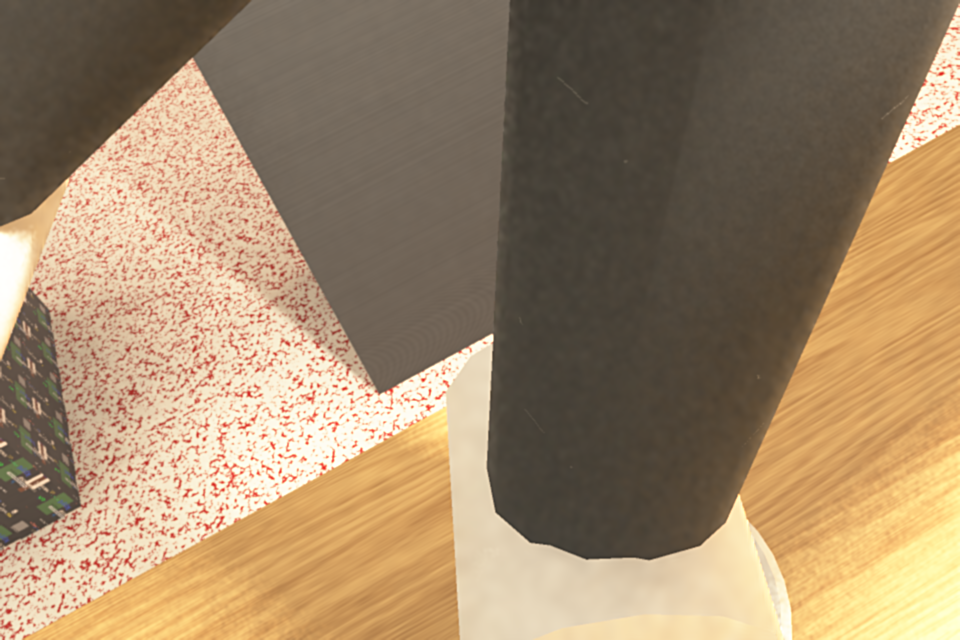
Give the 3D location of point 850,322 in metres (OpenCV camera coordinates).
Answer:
(0.208, 0.001, 0.496)

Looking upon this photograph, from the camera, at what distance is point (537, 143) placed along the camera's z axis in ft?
0.589

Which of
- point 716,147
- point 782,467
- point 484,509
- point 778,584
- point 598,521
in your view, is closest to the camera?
point 716,147

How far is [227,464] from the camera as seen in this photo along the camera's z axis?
134.1cm

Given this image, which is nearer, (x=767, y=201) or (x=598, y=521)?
(x=767, y=201)

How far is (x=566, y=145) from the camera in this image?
171 mm

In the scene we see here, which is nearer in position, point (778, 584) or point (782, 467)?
point (778, 584)

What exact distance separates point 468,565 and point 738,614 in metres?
0.089

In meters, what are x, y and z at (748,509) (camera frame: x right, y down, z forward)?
(0.134, 0.094, 0.439)

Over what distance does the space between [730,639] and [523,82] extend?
0.188 m

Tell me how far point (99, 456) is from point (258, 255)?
457 millimetres

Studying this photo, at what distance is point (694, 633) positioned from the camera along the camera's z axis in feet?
0.874

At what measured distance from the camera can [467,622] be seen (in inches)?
11.43

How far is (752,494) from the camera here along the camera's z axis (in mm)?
444

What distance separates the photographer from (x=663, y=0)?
5.50 inches

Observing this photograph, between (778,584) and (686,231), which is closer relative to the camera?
(686,231)

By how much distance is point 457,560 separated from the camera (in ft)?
1.016

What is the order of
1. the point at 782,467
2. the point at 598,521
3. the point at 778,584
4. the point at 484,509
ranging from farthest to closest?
the point at 782,467 → the point at 778,584 → the point at 484,509 → the point at 598,521

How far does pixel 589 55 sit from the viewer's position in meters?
0.154

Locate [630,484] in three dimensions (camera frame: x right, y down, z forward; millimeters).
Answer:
(40, 44, 236)

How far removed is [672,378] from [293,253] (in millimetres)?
1486

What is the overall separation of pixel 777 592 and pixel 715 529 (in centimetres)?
11.9

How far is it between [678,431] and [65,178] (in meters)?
0.151
